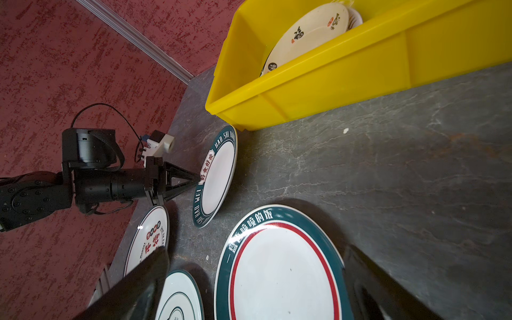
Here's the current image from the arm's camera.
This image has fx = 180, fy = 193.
- left-right and up-down from the gripper's centerline to the yellow plastic bin near (418, 42): right 13.9 centimeters, up 10.1 centimeters
- forward reach from the fingertips to the yellow plastic bin near (418, 42): 11.3 centimeters
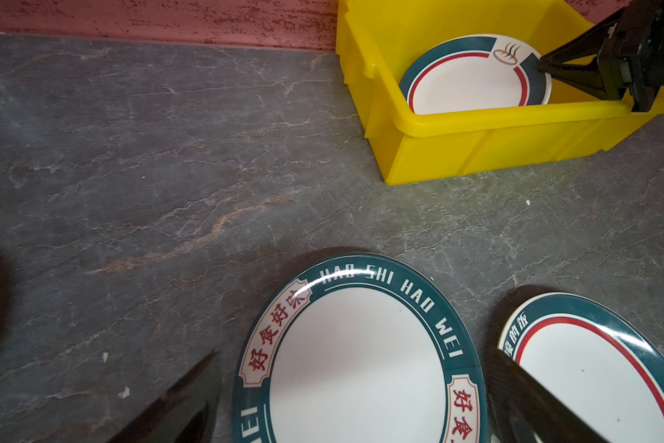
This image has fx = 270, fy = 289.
- left-right and up-down from the gripper's centerline to the hao shi hao wei plate near (358, 374): right 0.3 centimeters, down 10.8 centimeters
- forward reach from the fingertips to the lettered teal-rimmed plate near (477, 72): 31.8 centimeters
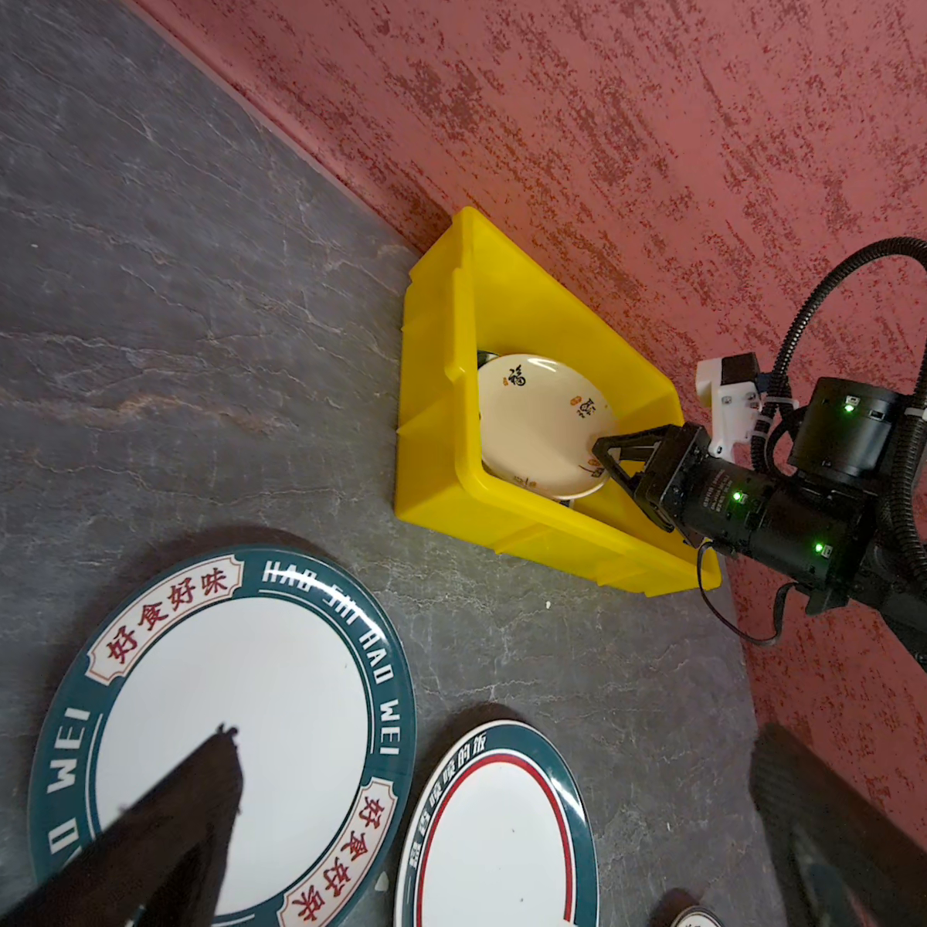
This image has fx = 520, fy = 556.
- forward reach from the fingertips to the hao shi hao wei plate near (252, 642): 14.7 centimeters
